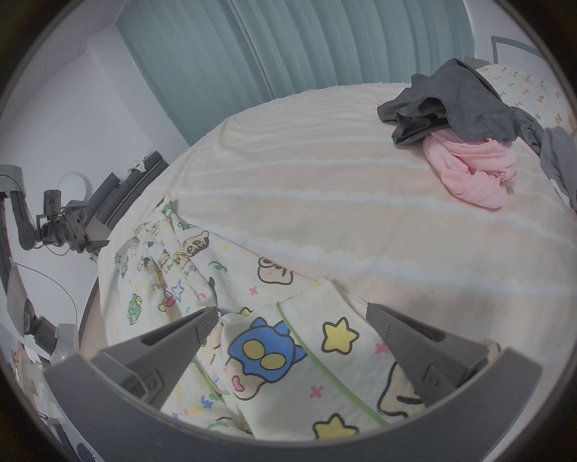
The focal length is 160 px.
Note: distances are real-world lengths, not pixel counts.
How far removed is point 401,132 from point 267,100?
1505 mm

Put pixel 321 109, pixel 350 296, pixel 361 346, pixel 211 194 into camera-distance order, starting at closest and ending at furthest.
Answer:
1. pixel 361 346
2. pixel 350 296
3. pixel 211 194
4. pixel 321 109

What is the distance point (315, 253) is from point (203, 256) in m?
0.127

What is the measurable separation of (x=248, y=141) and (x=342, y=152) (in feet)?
1.054

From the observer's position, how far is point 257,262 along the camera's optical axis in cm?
15.3

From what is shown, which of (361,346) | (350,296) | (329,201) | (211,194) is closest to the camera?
(361,346)

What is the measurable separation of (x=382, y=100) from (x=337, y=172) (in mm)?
427

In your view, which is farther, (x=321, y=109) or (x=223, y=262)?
(x=321, y=109)

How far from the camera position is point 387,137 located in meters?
0.219

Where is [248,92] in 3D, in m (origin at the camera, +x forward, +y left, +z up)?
(1.141, 0.382, 1.311)

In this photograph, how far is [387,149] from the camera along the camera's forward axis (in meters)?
0.198

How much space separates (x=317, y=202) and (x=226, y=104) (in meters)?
1.856

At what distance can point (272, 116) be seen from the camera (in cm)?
55.2

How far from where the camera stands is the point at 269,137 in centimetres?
37.9

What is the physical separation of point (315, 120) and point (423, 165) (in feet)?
1.038

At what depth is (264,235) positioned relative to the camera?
17.3 centimetres

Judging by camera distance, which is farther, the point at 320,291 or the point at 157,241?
the point at 157,241

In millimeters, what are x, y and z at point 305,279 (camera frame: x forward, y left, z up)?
(129, -14, -42)

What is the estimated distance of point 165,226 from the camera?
230mm

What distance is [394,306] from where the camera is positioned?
0.093 m

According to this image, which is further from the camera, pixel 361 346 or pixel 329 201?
pixel 329 201

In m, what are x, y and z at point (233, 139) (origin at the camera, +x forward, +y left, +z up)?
(0.501, 0.201, 0.336)

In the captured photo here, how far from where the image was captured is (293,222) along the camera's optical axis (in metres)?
0.171
